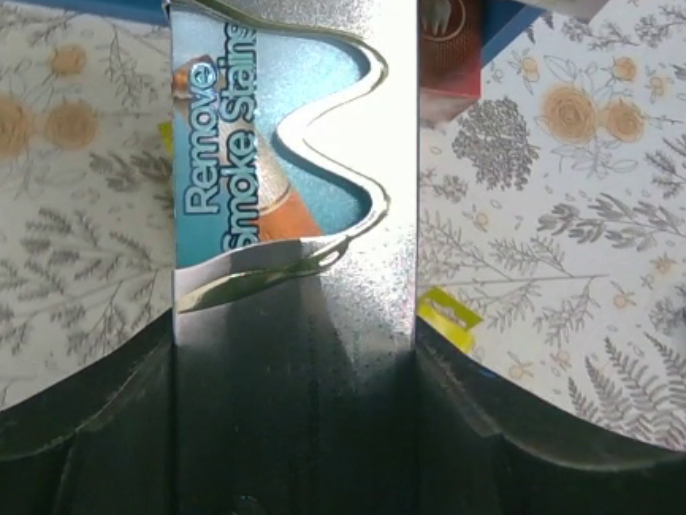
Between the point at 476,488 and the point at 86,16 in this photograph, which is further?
the point at 86,16

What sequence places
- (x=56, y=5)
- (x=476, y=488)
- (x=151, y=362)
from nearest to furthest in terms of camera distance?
(x=476, y=488) < (x=151, y=362) < (x=56, y=5)

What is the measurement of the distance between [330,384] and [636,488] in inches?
2.87

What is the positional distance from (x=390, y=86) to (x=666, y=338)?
1.223 feet

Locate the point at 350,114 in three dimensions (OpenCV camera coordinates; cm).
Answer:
(0.1, -2.6, 11.5)

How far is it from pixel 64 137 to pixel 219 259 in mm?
274

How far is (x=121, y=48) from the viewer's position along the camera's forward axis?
0.354m

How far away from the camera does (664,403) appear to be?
411mm

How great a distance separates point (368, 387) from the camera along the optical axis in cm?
11.6

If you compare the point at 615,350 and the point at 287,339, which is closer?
the point at 287,339

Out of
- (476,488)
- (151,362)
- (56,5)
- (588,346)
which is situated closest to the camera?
(476,488)

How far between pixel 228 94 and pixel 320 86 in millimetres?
17

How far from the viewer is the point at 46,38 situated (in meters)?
0.344

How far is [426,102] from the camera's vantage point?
35.6 cm

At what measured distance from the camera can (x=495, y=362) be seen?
386mm

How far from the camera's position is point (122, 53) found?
354mm

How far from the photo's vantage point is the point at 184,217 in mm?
112

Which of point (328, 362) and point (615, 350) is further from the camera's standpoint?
point (615, 350)

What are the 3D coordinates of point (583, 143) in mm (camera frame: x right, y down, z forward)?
(160, -76, 423)

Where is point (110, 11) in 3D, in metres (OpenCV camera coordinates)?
(-0.137, -0.144, 0.352)

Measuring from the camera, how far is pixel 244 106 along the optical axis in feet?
0.370

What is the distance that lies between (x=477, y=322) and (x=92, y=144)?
0.241m

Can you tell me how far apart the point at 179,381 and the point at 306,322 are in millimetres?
26
